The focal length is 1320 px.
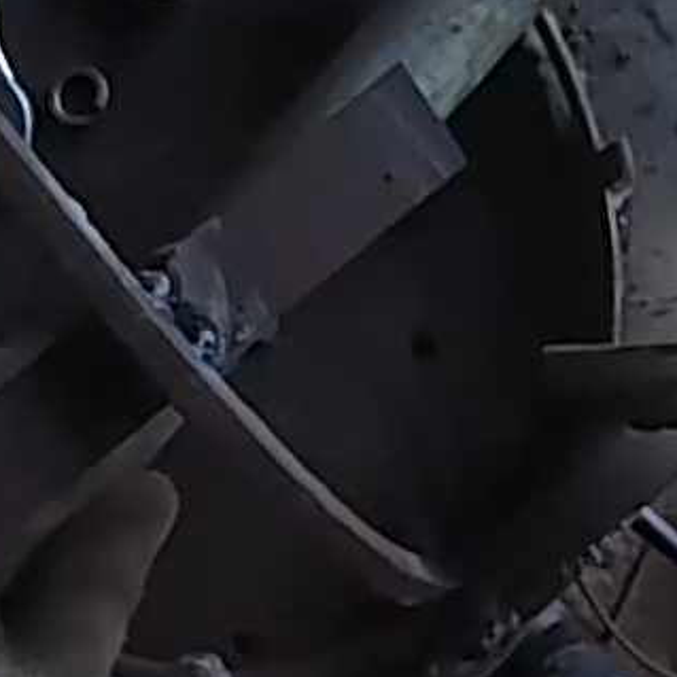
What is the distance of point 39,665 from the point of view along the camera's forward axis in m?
0.317

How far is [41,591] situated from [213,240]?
109 mm

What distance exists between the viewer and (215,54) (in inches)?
15.21

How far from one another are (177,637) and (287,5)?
18.3 centimetres

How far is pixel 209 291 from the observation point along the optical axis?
0.284 metres

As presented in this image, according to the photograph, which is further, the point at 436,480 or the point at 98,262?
the point at 436,480

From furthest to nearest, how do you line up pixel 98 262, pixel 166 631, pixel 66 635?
pixel 166 631 > pixel 66 635 > pixel 98 262

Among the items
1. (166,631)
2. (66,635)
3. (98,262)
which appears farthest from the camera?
(166,631)

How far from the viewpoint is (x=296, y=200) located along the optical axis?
282 mm

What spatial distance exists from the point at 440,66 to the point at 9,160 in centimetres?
11.3

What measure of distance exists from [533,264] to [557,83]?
49 millimetres

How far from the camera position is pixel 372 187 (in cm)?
28.1

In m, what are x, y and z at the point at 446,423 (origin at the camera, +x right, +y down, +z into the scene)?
(0.030, 0.024, 0.379)

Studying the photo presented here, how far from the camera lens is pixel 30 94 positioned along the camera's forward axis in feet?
1.285

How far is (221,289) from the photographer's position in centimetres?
28.4

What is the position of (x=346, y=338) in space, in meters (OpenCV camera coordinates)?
(0.002, 0.000, 0.384)

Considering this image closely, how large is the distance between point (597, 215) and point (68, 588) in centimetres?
16.9

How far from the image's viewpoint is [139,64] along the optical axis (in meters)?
0.391

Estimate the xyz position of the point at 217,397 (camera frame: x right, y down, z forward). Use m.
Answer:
(-0.025, 0.012, 0.275)

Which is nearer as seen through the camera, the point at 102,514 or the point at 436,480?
the point at 102,514

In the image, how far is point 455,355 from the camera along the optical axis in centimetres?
37.9

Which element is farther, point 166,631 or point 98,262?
point 166,631

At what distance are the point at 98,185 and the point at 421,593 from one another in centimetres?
15.5
